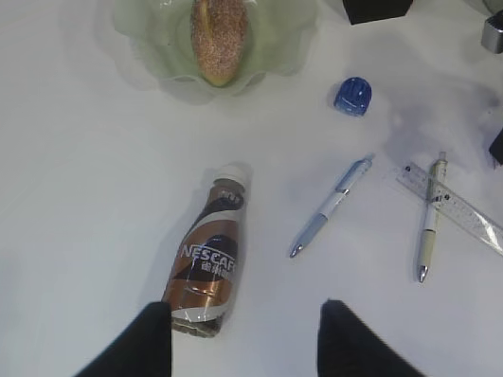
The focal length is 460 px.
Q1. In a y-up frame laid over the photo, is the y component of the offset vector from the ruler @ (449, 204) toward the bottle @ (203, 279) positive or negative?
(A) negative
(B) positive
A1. A

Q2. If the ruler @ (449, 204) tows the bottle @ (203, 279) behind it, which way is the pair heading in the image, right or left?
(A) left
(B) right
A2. B

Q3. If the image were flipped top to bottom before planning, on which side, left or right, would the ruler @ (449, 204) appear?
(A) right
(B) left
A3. A

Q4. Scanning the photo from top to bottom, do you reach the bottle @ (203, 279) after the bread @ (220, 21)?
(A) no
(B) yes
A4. B

